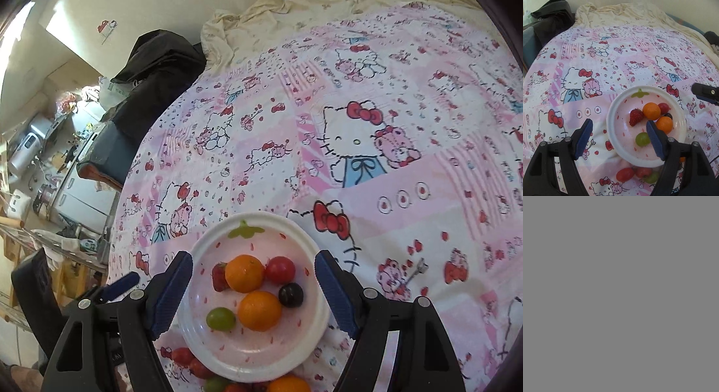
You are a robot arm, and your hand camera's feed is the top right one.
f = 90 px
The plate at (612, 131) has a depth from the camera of 174 mm.
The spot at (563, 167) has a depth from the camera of 40 mm.
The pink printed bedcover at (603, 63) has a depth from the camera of 285 mm.
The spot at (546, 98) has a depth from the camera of 174 mm.
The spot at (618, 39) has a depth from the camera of 385 mm.
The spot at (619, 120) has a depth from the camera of 201 mm.
